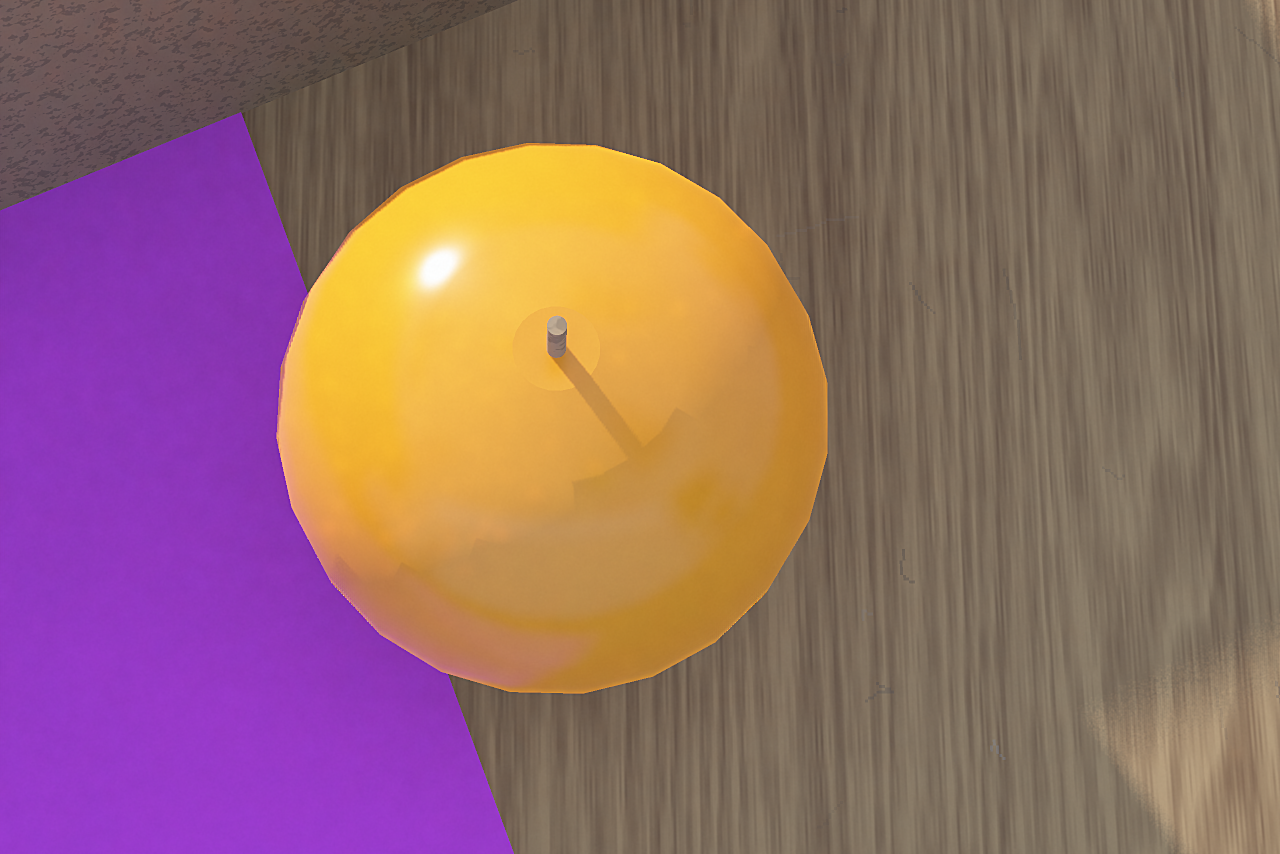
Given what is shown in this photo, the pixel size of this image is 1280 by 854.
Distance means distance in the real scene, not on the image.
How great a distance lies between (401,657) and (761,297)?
0.089 metres

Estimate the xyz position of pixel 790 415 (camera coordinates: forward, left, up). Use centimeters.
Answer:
(29.9, -2.0, 0.2)

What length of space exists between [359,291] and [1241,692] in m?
0.155

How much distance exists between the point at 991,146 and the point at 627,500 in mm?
120

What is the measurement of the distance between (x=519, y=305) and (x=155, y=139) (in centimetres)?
10.3

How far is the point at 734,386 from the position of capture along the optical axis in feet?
0.959

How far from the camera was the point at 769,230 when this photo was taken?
368 millimetres

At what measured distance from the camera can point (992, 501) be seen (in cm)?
35.9

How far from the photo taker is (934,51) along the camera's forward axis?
0.377 metres

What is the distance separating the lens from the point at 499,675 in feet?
1.002

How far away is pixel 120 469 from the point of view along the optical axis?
353 millimetres

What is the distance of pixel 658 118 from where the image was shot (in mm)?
372

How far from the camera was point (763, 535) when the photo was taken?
0.986ft

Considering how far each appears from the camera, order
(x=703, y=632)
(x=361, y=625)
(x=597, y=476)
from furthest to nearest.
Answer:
(x=361, y=625)
(x=703, y=632)
(x=597, y=476)

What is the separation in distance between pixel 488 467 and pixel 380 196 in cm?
9.5

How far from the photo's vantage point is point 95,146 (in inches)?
14.03

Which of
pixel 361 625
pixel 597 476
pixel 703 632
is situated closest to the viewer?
pixel 597 476

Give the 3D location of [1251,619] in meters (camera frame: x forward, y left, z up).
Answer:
(0.356, -0.097, -0.031)

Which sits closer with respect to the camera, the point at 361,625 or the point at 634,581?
the point at 634,581

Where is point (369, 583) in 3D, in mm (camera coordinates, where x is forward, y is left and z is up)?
(300, 36, -21)

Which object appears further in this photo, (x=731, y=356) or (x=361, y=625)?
(x=361, y=625)

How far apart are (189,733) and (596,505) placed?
0.306 feet
